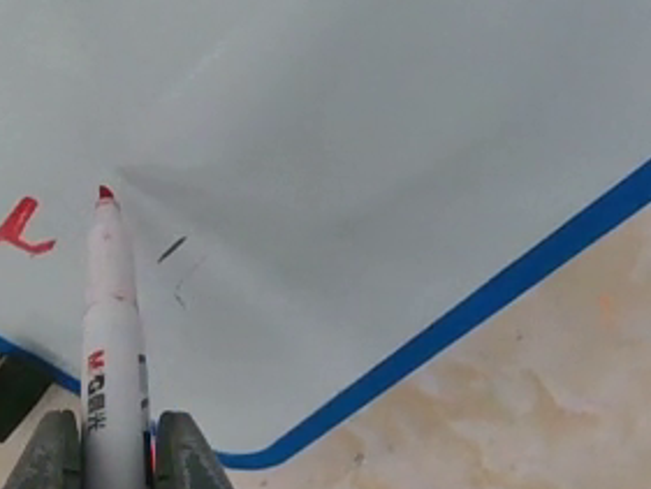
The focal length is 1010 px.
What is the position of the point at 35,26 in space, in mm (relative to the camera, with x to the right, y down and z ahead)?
(-49, -37, 165)

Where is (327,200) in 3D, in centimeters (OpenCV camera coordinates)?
(0.0, -0.8, 17.9)

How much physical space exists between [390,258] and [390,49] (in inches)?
1.78

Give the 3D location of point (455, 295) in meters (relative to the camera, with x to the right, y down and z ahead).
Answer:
(0.023, 0.010, 0.191)

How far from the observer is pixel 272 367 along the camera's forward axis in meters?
0.220

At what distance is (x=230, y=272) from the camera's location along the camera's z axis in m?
0.199

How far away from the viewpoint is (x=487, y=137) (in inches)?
6.40

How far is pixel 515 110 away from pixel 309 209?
0.042 m

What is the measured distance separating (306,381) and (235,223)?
0.160ft

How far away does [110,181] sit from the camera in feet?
0.613

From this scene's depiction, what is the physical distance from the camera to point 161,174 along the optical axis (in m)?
0.183

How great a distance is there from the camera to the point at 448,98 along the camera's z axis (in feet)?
0.519

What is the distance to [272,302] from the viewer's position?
0.203 m

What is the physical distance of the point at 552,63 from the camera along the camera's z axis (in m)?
0.150

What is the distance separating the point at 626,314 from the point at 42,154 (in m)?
0.193

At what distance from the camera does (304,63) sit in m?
0.159

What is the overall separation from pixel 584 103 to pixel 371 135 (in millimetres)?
32

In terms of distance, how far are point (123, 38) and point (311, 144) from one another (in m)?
0.036
